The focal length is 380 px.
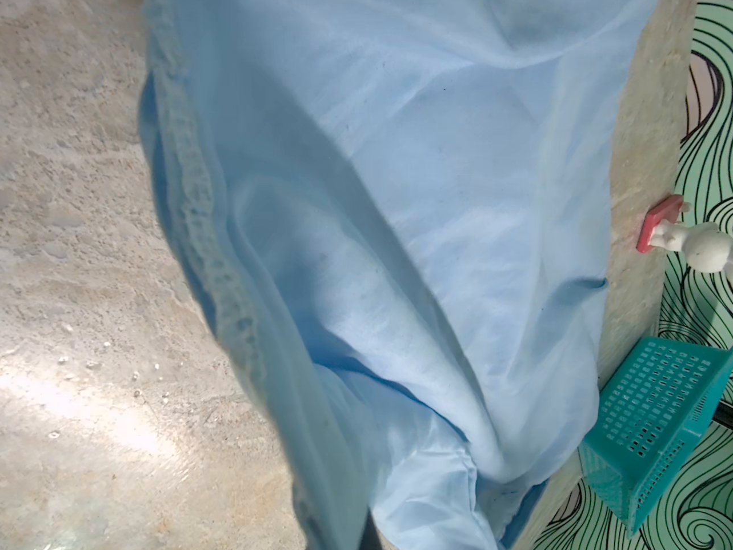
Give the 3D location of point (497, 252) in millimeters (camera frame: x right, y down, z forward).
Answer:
(80, -12, 246)

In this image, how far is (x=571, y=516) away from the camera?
0.835 meters

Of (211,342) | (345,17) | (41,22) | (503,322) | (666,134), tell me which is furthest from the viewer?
(666,134)

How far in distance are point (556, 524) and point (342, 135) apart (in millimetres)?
965

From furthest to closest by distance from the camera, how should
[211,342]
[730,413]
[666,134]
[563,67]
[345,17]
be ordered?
[730,413]
[666,134]
[563,67]
[211,342]
[345,17]

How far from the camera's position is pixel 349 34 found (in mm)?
146

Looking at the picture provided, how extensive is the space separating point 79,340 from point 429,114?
0.176 meters

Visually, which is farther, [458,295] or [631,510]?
[631,510]

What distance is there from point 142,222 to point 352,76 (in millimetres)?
99

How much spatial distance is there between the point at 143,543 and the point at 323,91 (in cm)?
23.6

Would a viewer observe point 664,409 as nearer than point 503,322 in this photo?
No

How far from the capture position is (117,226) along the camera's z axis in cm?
14.1

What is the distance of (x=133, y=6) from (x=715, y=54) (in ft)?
1.731

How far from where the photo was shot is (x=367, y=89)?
161 mm

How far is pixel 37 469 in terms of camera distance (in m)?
0.151

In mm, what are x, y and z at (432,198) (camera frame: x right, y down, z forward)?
(33, -36, 203)

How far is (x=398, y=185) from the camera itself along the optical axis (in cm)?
19.0

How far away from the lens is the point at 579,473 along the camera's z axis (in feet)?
2.573

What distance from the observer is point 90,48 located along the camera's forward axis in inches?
4.73

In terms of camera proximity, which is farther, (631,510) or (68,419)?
(631,510)

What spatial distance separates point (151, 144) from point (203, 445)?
14.7 centimetres

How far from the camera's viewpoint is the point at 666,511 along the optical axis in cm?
78.2

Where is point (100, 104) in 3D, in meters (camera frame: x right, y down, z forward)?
(-0.091, -0.054, 0.126)
